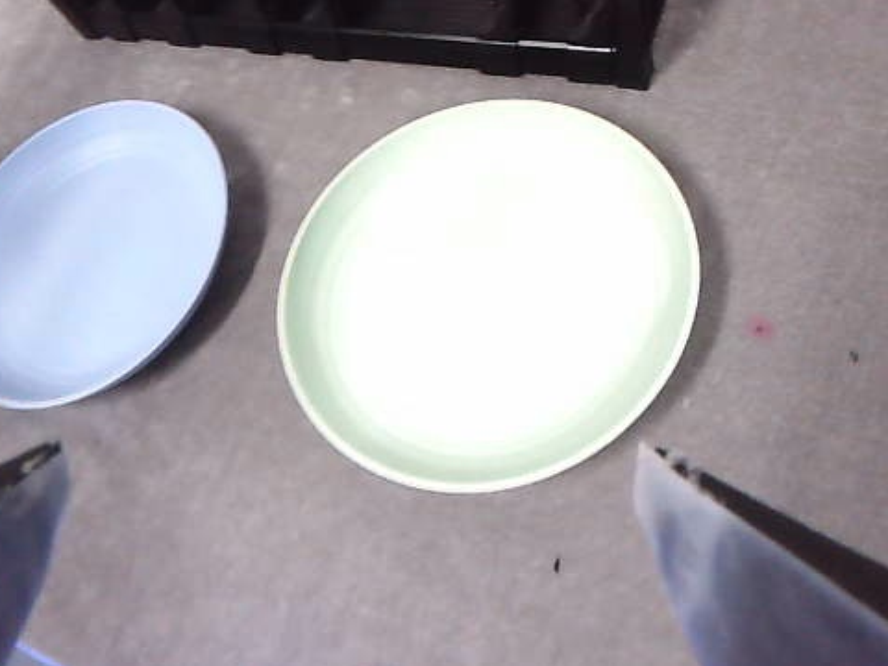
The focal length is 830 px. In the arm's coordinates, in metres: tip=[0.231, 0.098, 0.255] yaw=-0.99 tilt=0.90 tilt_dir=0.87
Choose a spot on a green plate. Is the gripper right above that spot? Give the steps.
Green plate: pixel (491, 289)
Where the gripper would land: (564, 636)
Offset right in the picture ≈ -0.020 m
Offset up in the picture ≈ 0.159 m
Picture right, in the arm's axes = (cos(yaw), sin(yaw)) = (cos(-0.99), sin(-0.99)) = (0.549, -0.836)
Picture up, in the arm's axes = (-sin(yaw), cos(yaw)) = (0.836, 0.549)
Move = offset right × picture right + offset up × picture up = -0.020 × (0.549, -0.836) + 0.159 × (0.836, 0.549) = (0.122, 0.104) m
Goal = tip + move = (0.231, 0.098) + (0.122, 0.104) = (0.353, 0.202) m
Length of the move = √(0.122² + 0.104²) = 0.160 m
Lined up (within 0.02 m)? 0.160 ≥ 0.02, so no
